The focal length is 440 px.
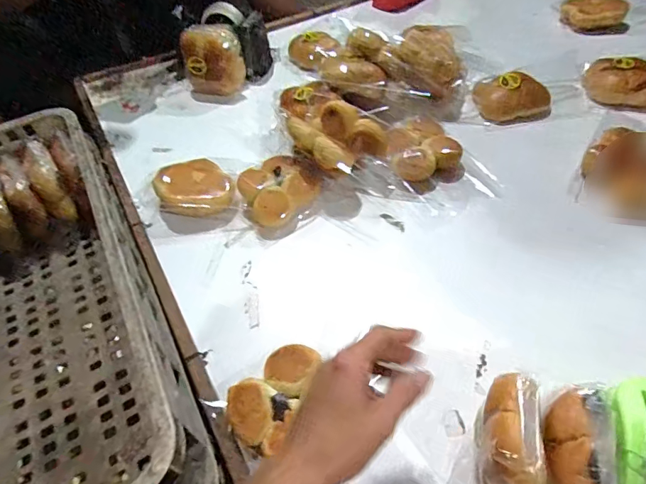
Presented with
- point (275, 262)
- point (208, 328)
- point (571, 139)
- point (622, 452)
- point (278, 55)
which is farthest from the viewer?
point (278, 55)

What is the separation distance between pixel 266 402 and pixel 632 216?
562 mm

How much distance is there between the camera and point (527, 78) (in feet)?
2.538

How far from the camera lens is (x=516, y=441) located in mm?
354

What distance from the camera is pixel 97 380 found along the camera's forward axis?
566mm

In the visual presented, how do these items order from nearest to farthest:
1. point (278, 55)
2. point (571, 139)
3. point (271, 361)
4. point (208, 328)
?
point (271, 361)
point (208, 328)
point (571, 139)
point (278, 55)

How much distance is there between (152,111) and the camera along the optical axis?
34.58 inches

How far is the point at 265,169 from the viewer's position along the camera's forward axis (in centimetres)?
66.9

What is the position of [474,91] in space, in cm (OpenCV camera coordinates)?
(28.0, -27.8, 81.8)

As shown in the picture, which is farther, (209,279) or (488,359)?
(209,279)

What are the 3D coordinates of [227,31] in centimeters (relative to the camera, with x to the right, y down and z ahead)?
(-18.2, -40.2, 84.4)

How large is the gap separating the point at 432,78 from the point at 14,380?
0.781 metres

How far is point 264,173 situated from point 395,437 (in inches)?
15.75

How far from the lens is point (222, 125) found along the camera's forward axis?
857mm

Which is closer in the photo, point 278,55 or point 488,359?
point 488,359

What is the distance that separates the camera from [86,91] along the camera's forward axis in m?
0.926

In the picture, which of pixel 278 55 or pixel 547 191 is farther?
pixel 278 55

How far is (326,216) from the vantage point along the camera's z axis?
2.165 ft

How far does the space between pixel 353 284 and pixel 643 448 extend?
1.124 feet

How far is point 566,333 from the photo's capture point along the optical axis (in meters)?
0.540

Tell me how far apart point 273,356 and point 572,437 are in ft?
0.954

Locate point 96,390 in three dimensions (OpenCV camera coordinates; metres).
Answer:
(-0.285, 0.187, 0.556)

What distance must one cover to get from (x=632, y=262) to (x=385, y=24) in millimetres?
807
